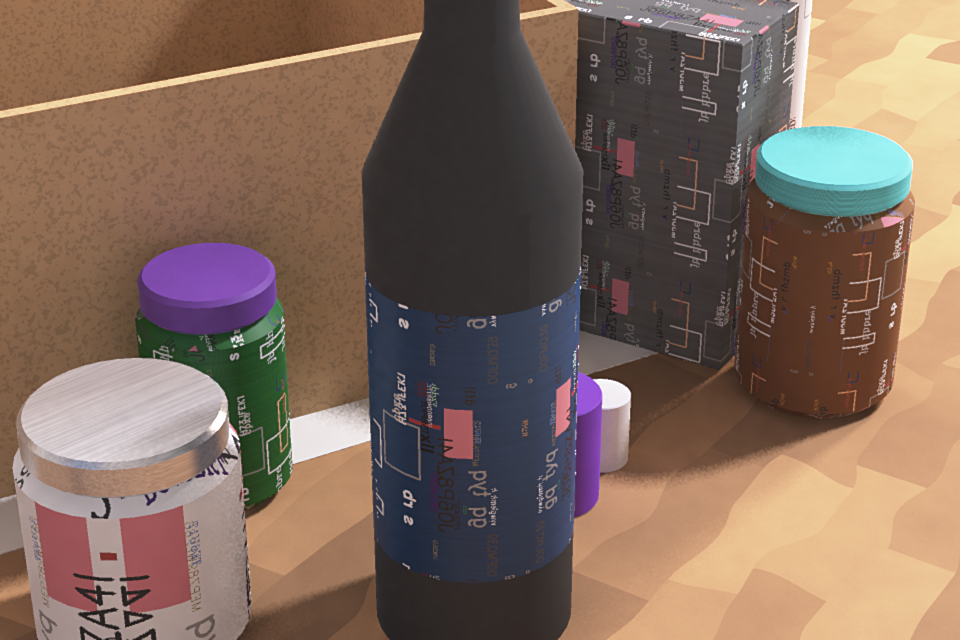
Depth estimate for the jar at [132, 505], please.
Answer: 65.6 cm
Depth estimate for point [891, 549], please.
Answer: 77.0 cm
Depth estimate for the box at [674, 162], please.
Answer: 85.8 cm
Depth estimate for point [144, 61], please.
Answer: 106.8 cm
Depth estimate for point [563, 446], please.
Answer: 67.7 cm
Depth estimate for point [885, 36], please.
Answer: 128.8 cm
